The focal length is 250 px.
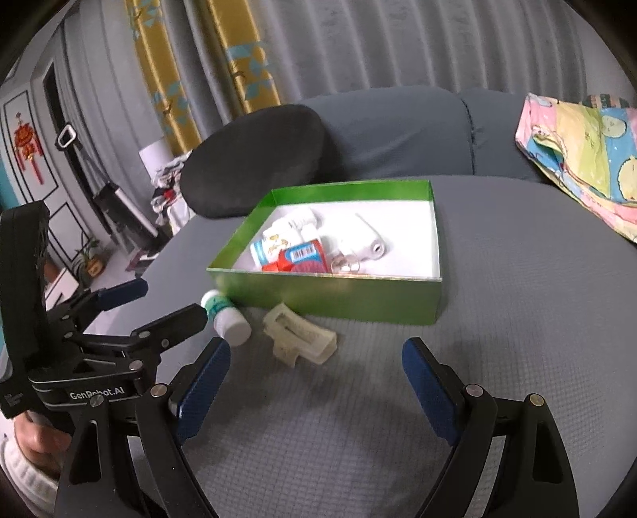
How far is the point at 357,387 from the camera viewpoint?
0.209 metres

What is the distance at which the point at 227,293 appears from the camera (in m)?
0.311

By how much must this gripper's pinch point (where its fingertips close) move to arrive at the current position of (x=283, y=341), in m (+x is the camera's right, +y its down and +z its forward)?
(-0.034, 0.033, 0.113)

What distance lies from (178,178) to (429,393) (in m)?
0.879

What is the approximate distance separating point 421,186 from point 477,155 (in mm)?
314

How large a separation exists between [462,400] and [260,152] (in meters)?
0.526

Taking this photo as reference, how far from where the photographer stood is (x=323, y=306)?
264mm

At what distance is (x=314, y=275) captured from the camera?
0.231m

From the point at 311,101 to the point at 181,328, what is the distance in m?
0.667

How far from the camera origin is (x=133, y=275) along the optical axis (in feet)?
4.388

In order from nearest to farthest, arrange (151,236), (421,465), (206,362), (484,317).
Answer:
(206,362), (421,465), (484,317), (151,236)

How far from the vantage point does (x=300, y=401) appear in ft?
0.690

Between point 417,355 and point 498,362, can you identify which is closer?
point 417,355

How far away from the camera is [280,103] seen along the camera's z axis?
2.907 ft

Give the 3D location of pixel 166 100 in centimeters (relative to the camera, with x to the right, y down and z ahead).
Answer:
(-74.9, -86.2, 83.0)

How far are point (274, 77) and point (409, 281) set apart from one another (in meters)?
1.063

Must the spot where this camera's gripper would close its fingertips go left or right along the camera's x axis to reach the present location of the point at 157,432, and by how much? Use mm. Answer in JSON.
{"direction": "left", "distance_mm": 46}

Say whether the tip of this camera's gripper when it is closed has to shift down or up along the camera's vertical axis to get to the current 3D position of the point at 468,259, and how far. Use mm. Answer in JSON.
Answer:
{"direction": "up", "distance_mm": 55}

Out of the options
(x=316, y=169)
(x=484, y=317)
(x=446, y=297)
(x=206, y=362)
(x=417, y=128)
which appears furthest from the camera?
(x=417, y=128)

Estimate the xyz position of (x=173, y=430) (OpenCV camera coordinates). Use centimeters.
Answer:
(-4.4, 4.8, 5.5)

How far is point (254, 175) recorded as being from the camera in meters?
0.464

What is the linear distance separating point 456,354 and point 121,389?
0.859 feet

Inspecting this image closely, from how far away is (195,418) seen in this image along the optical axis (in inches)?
2.66

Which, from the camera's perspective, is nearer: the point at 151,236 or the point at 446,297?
the point at 446,297

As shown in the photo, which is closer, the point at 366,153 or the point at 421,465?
the point at 421,465

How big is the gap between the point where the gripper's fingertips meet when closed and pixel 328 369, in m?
0.117

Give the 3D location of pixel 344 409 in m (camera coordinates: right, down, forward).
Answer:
(0.026, 0.122, 0.196)
